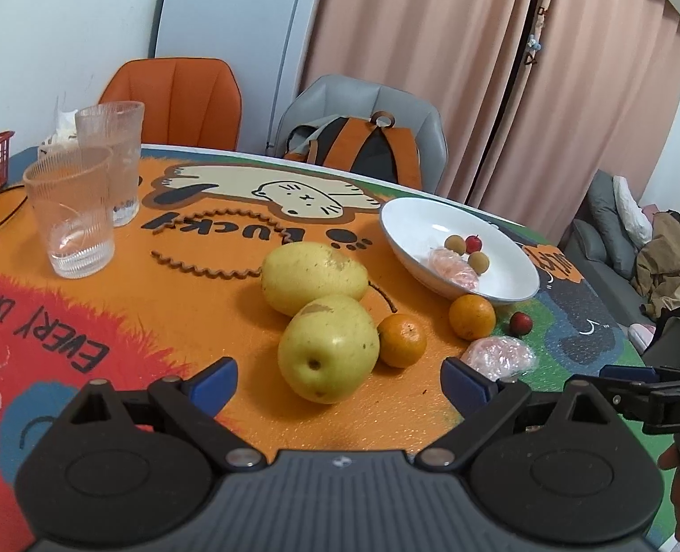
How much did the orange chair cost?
Can't tell from the photo.
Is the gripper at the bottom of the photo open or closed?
The gripper is open.
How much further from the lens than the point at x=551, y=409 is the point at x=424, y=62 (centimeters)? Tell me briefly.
Depth-wise, the point at x=424, y=62 exceeds the point at x=551, y=409 by 122.2 centimeters.
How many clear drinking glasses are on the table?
There are two clear drinking glasses.
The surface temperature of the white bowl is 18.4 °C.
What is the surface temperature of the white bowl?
18.4 °C
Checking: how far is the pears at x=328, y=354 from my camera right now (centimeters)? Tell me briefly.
The camera sees the pears at x=328, y=354 at a depth of 17.2 centimeters.
